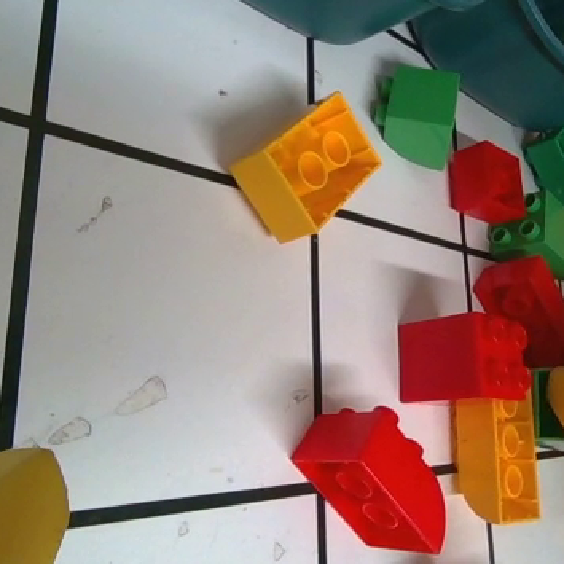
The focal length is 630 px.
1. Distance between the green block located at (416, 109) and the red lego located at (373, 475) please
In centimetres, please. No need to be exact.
About 15 centimetres.
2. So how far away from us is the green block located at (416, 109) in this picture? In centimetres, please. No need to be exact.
Close to 27 centimetres.
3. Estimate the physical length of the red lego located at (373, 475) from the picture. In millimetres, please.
About 57 millimetres, I think.
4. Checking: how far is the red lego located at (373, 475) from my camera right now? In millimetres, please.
I'd estimate 187 millimetres.
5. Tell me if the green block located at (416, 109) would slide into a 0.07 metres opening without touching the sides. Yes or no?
Yes
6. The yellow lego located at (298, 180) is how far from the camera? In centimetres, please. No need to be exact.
Around 21 centimetres.
